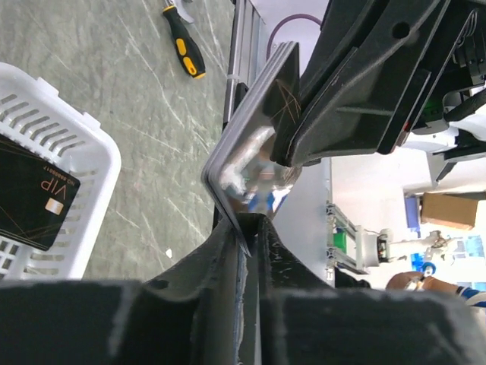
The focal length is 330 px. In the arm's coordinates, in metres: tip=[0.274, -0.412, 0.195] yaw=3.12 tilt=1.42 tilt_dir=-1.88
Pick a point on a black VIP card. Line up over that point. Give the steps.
Black VIP card: pixel (7, 192)
Where the gripper would land: (45, 247)
Offset right in the picture ~ -0.033 m
Offset up in the picture ~ 0.030 m
Picture right, in the arm's axes = (cos(yaw), sin(yaw)) = (cos(3.12), sin(3.12)) = (-1.000, 0.022)
Picture up, in the arm's axes = (-sin(yaw), cos(yaw)) = (-0.022, -1.000)
Move = offset right * picture right + offset up * picture up = -0.033 * (-1.000, 0.022) + 0.030 * (-0.022, -1.000) = (0.032, -0.031) m
Target = tip + move = (0.274, -0.412) + (0.032, -0.031) = (0.306, -0.443) m
Distance to move = sqrt(0.032**2 + (-0.031)**2) = 0.045 m
Lined up to begin with (within 0.02 m)? 0.045 >= 0.02, so no
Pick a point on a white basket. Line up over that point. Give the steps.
White basket: pixel (14, 102)
Where the gripper would land: (45, 247)
Offset right in the picture ~ -0.048 m
Offset up in the picture ~ 0.084 m
Picture right, in the arm's axes = (cos(yaw), sin(yaw)) = (cos(3.12), sin(3.12)) = (-1.000, 0.022)
Picture up, in the arm's axes = (-sin(yaw), cos(yaw)) = (-0.022, -1.000)
Move = offset right * picture right + offset up * picture up = -0.048 * (-1.000, 0.022) + 0.084 * (-0.022, -1.000) = (0.046, -0.085) m
Target = tip + move = (0.274, -0.412) + (0.046, -0.085) = (0.320, -0.497) m
Distance to move = sqrt(0.046**2 + (-0.085)**2) = 0.097 m
Lined up to begin with (within 0.02 m)? 0.097 >= 0.02, so no
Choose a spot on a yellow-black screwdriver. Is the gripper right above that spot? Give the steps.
Yellow-black screwdriver: pixel (190, 58)
Where the gripper would land: (45, 247)
Offset right in the picture ~ 0.111 m
Offset up in the picture ~ 0.244 m
Picture right, in the arm's axes = (cos(yaw), sin(yaw)) = (cos(3.12), sin(3.12)) = (-1.000, 0.022)
Picture up, in the arm's axes = (-sin(yaw), cos(yaw)) = (-0.022, -1.000)
Move = offset right * picture right + offset up * picture up = 0.111 * (-1.000, 0.022) + 0.244 * (-0.022, -1.000) = (-0.116, -0.242) m
Target = tip + move = (0.274, -0.412) + (-0.116, -0.242) = (0.158, -0.654) m
Distance to move = sqrt((-0.116)**2 + (-0.242)**2) = 0.268 m
Lined up (within 0.02 m)? 0.268 >= 0.02, so no
